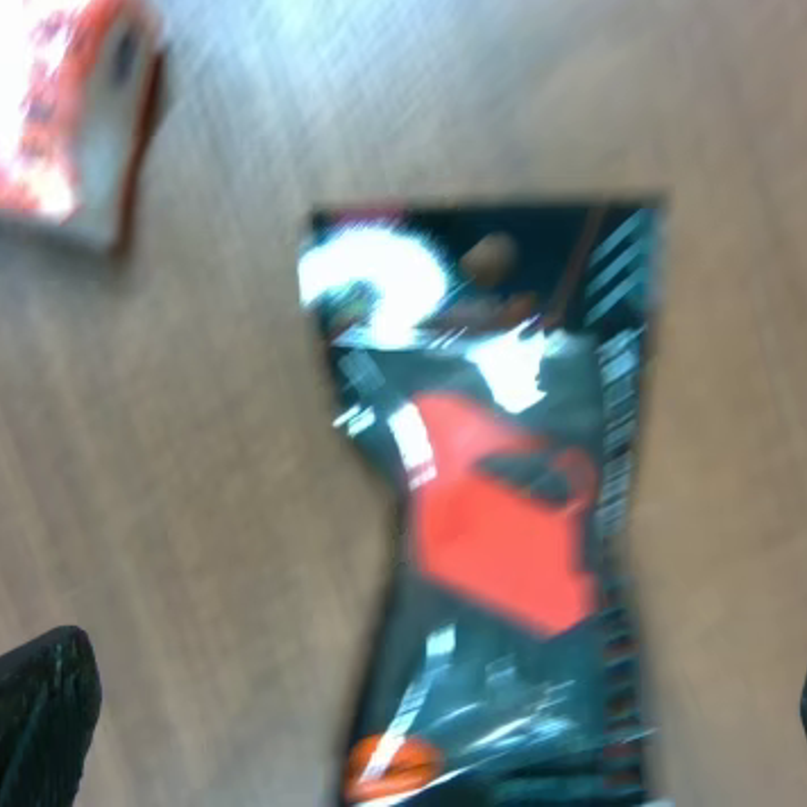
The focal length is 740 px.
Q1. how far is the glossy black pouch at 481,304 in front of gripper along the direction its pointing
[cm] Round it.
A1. 9 centimeters

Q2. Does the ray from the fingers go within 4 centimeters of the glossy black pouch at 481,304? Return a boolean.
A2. true

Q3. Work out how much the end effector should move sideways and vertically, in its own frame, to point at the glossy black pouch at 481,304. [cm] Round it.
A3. right 1 centimeter, up 2 centimeters

